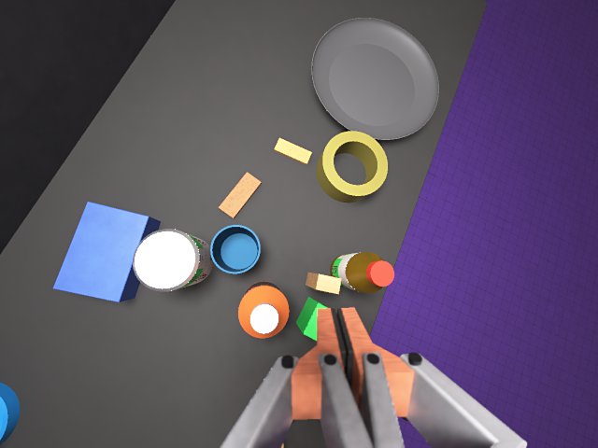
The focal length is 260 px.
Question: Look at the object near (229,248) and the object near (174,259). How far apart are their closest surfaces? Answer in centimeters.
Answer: 0.7

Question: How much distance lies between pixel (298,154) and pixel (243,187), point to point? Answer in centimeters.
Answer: 11.3

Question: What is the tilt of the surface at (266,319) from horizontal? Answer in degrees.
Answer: 0

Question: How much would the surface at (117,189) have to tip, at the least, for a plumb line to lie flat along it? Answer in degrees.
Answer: 90

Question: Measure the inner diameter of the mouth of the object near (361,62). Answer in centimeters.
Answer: 25.0

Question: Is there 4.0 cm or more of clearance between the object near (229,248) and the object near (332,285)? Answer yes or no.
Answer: Yes

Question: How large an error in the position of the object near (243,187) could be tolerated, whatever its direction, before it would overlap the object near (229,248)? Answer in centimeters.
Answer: 2.3

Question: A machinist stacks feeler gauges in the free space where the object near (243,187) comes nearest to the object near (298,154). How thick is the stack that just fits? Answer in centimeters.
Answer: 6.2

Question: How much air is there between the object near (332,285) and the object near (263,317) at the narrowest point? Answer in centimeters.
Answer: 4.2

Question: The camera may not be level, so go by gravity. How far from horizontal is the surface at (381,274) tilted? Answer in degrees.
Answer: 0

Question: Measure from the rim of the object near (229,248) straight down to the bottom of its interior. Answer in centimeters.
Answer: 6.0

